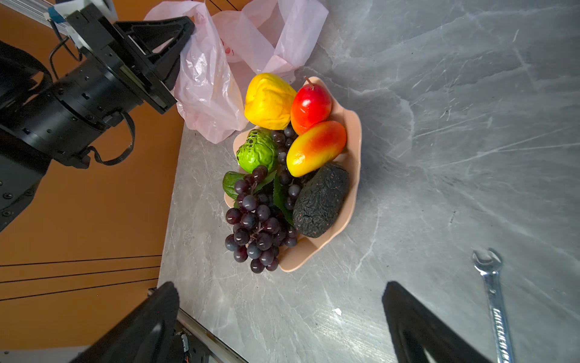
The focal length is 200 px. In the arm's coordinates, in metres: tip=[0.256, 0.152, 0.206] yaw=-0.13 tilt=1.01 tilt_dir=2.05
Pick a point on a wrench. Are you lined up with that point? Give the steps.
Wrench: pixel (496, 301)
Going straight down, the gripper lands at: (395, 261)
Error right in the picture ≈ 0.076 m
Error up in the picture ≈ -0.027 m
Picture right, in the arm's axes = (cos(yaw), sin(yaw)) = (cos(-0.13), sin(-0.13)) = (0.992, -0.130)
Picture up, in the arm's axes = (-sin(yaw), cos(yaw)) = (0.130, 0.992)
Move = error right · picture right + error up · picture up = 0.076 · (0.992, -0.130) + (-0.027) · (0.130, 0.992) = (0.072, -0.037) m
Goal = tip + move = (0.256, 0.152) + (0.072, -0.037) = (0.328, 0.115) m
Length of the move = √(0.072² + (-0.037)²) = 0.081 m
Lined up (within 0.02 m)? 0.081 ≥ 0.02, so no
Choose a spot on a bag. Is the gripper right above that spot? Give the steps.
Bag: pixel (207, 94)
Going straight down, the gripper lands at: (395, 261)
Error right in the picture ≈ -0.154 m
Error up in the picture ≈ 0.196 m
Picture right, in the arm's axes = (cos(yaw), sin(yaw)) = (cos(-0.13), sin(-0.13)) = (0.992, -0.130)
Picture up, in the arm's axes = (-sin(yaw), cos(yaw)) = (0.130, 0.992)
Move = error right · picture right + error up · picture up = -0.154 · (0.992, -0.130) + 0.196 · (0.130, 0.992) = (-0.127, 0.214) m
Goal = tip + move = (0.256, 0.152) + (-0.127, 0.214) = (0.129, 0.366) m
Length of the move = √((-0.127)² + 0.214²) = 0.249 m
Lined up (within 0.02 m)? 0.249 ≥ 0.02, so no
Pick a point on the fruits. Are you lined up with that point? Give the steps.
Fruits: pixel (313, 147)
Going straight down, the gripper lands at: (395, 261)
Error right in the picture ≈ -0.043 m
Error up in the picture ≈ 0.116 m
Picture right, in the arm's axes = (cos(yaw), sin(yaw)) = (cos(-0.13), sin(-0.13)) = (0.992, -0.130)
Picture up, in the arm's axes = (-sin(yaw), cos(yaw)) = (0.130, 0.992)
Move = error right · picture right + error up · picture up = -0.043 · (0.992, -0.130) + 0.116 · (0.130, 0.992) = (-0.028, 0.121) m
Goal = tip + move = (0.256, 0.152) + (-0.028, 0.121) = (0.228, 0.273) m
Length of the move = √((-0.028)² + 0.121²) = 0.124 m
Lined up (within 0.02 m)? 0.124 ≥ 0.02, so no
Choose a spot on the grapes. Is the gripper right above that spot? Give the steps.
Grapes: pixel (257, 229)
Going straight down, the gripper lands at: (395, 261)
Error right in the picture ≈ -0.118 m
Error up in the picture ≈ 0.035 m
Picture right, in the arm's axes = (cos(yaw), sin(yaw)) = (cos(-0.13), sin(-0.13)) = (0.992, -0.130)
Picture up, in the arm's axes = (-sin(yaw), cos(yaw)) = (0.130, 0.992)
Move = error right · picture right + error up · picture up = -0.118 · (0.992, -0.130) + 0.035 · (0.130, 0.992) = (-0.113, 0.050) m
Goal = tip + move = (0.256, 0.152) + (-0.113, 0.050) = (0.143, 0.202) m
Length of the move = √((-0.113)² + 0.050²) = 0.124 m
Lined up (within 0.02 m)? 0.124 ≥ 0.02, so no
